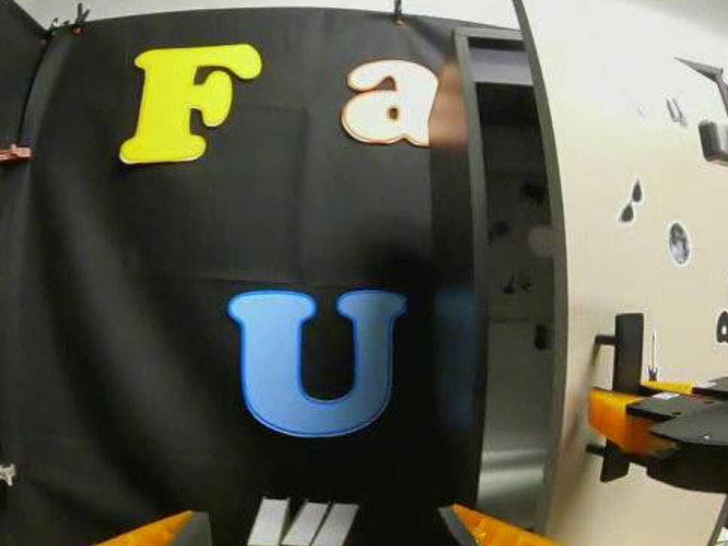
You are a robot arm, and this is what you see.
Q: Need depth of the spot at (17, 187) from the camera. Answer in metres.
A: Approx. 0.823 m.
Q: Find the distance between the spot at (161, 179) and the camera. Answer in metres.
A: Approx. 0.897 m.
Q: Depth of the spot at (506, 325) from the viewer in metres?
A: Approx. 0.794 m.
